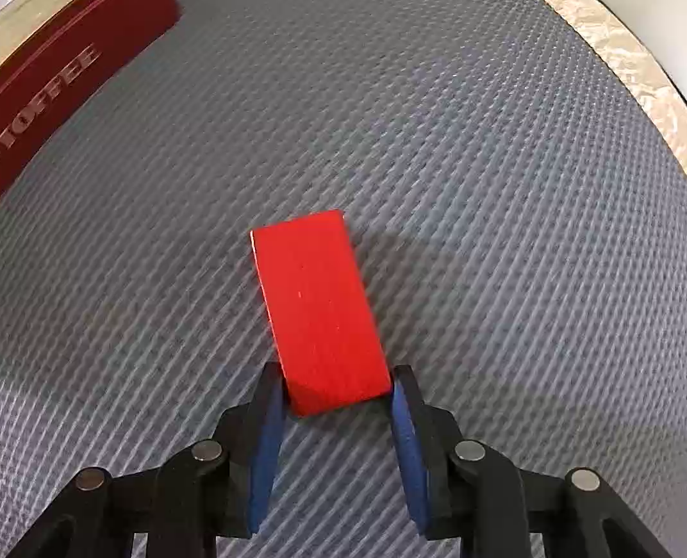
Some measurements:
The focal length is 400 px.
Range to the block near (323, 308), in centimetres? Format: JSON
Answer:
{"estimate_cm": 10.6}
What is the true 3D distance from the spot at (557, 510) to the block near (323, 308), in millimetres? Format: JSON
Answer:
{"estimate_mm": 78}
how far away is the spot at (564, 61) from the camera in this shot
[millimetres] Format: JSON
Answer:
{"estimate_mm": 151}
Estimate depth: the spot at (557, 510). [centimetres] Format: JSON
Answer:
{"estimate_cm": 6.2}
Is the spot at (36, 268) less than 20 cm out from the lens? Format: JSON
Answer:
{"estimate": true}
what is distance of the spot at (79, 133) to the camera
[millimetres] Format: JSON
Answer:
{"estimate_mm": 132}
